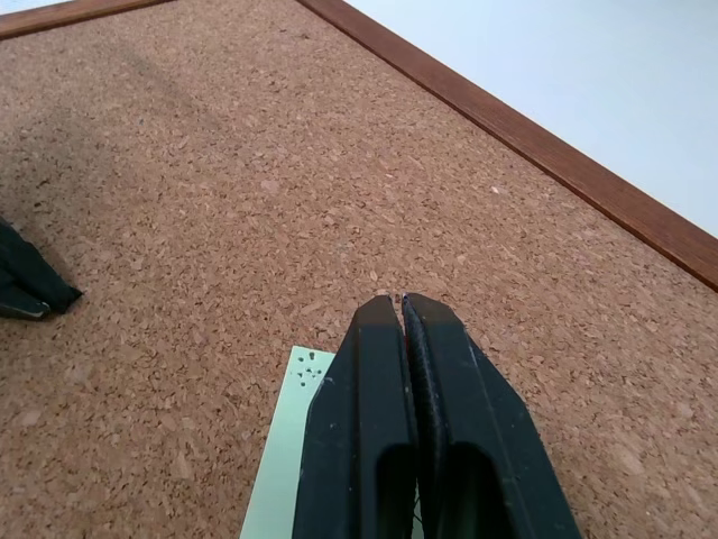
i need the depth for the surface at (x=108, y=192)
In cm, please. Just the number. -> 13.6
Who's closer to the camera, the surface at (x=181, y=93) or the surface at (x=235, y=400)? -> surface at (x=235, y=400)
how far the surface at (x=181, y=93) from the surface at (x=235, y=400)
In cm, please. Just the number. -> 12.6
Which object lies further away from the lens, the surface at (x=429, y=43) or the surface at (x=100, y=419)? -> surface at (x=429, y=43)
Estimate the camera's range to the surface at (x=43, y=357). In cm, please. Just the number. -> 10.3
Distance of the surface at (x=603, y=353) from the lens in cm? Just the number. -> 11.1
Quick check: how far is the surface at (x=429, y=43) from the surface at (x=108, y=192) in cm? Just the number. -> 16.0
